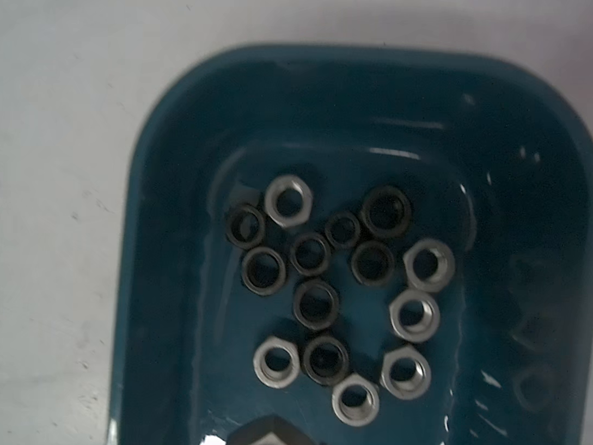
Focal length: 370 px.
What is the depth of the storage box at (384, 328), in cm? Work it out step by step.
Actual size ~ 16.6 cm
Edge pixels: (116, 309), (592, 344)
Size in the image = sqrt((592 - 116)**2 + (344 - 309)**2) = 477 px
Depth = focal length * actual size / size in the image = 370 * 16.6 / 477 = 12.9 cm
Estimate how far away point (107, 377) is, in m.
0.21
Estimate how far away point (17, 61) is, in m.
0.20
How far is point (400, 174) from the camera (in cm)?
18.2
